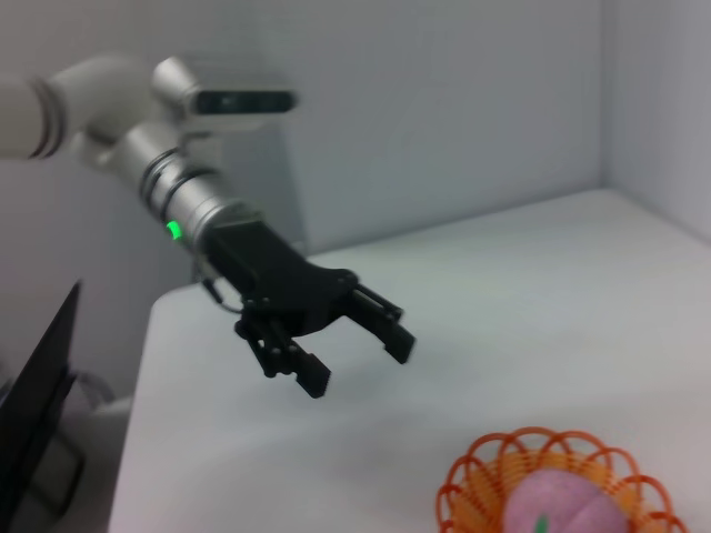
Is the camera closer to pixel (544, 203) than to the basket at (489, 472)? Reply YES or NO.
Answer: NO
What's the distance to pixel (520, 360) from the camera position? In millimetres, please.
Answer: About 589 mm
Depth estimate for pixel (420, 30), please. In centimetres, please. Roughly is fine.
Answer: About 79 cm
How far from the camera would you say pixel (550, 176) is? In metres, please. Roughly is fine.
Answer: About 0.91 m
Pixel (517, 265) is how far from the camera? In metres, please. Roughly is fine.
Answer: About 0.75 m
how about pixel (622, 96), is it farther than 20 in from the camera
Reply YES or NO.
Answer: YES
